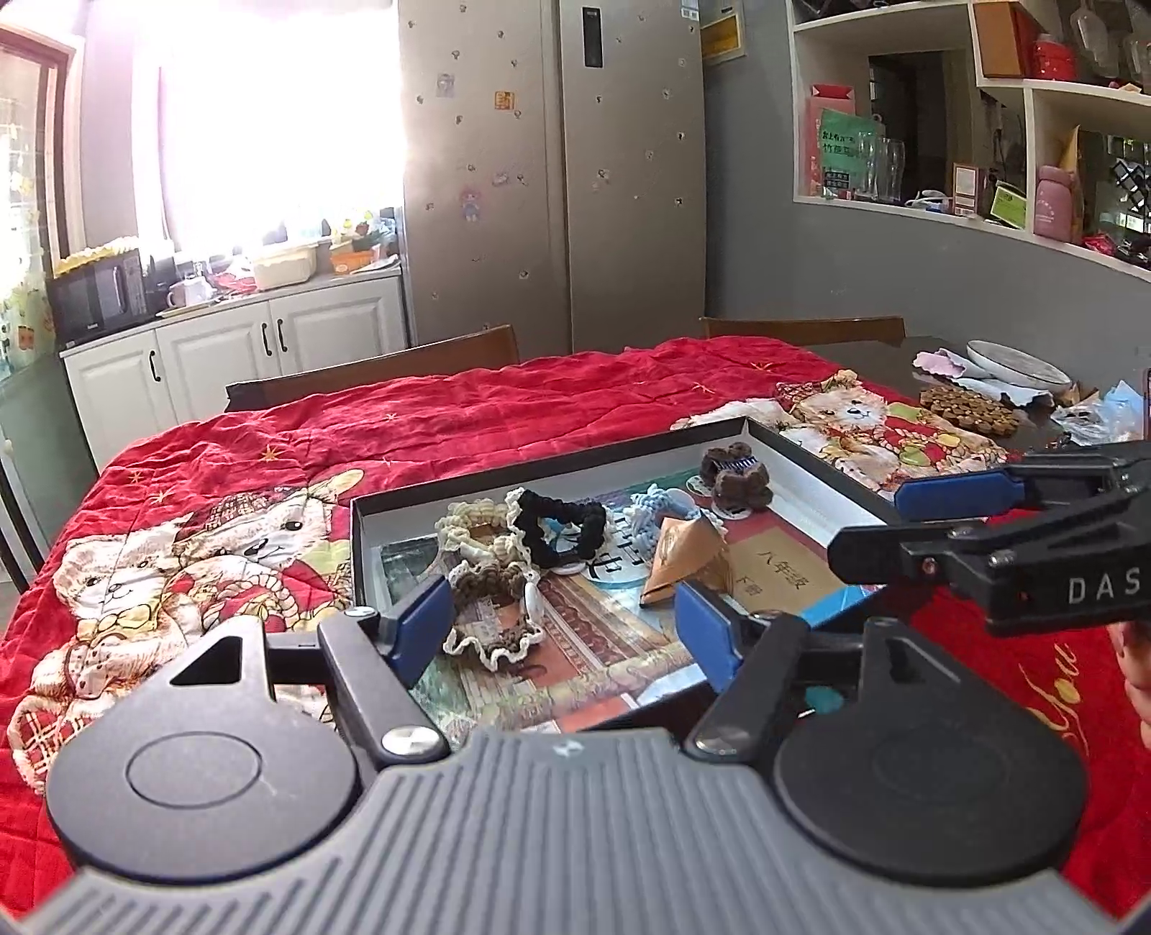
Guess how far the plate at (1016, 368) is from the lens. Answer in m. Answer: 0.652 metres
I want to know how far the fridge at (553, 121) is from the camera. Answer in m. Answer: 1.257 metres
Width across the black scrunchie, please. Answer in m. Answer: 0.054 metres
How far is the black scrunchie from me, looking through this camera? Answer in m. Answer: 0.321 metres
